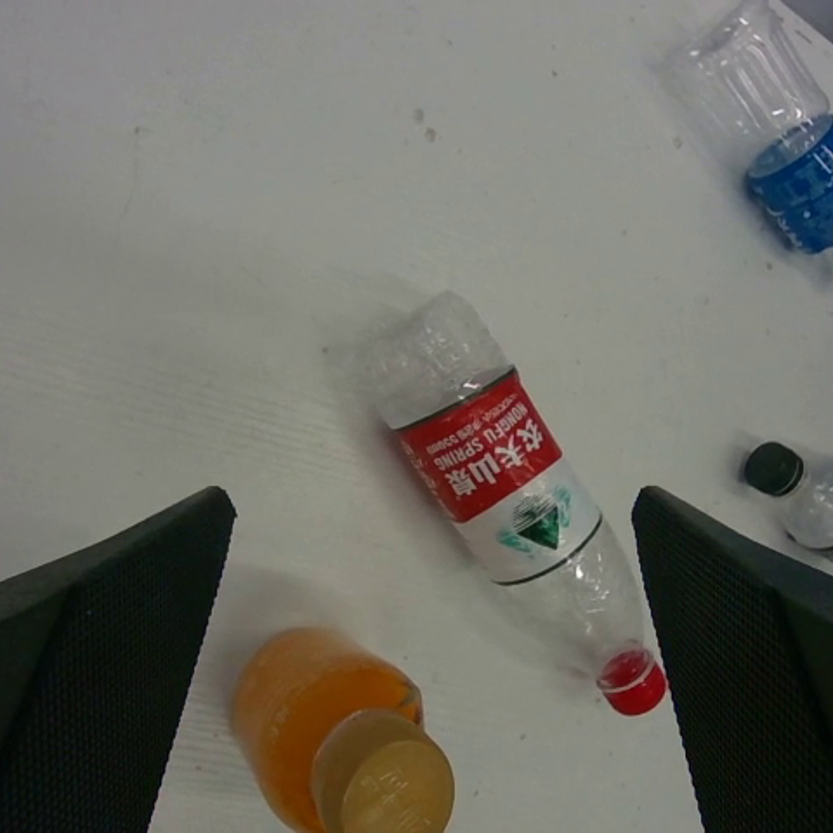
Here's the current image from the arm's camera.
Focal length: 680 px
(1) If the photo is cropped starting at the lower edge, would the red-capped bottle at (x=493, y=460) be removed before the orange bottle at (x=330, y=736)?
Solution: No.
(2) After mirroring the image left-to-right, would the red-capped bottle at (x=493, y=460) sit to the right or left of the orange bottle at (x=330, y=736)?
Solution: Left.
